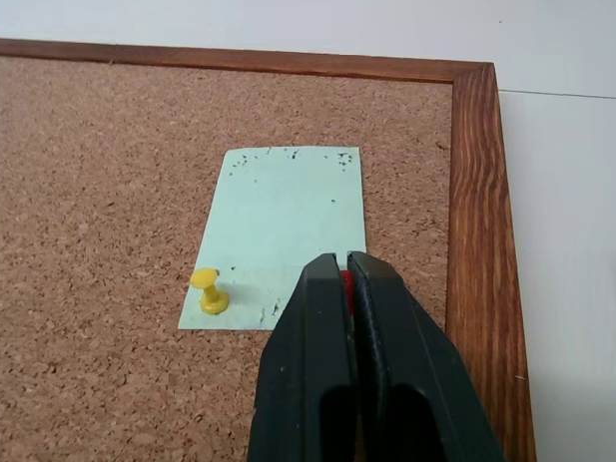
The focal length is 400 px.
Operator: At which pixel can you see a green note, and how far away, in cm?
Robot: (x=285, y=231), 12 cm
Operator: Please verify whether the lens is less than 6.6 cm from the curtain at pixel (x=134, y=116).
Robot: This photo doesn't show any curtain.
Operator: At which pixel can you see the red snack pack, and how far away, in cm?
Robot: There isn't a red snack pack in this view.
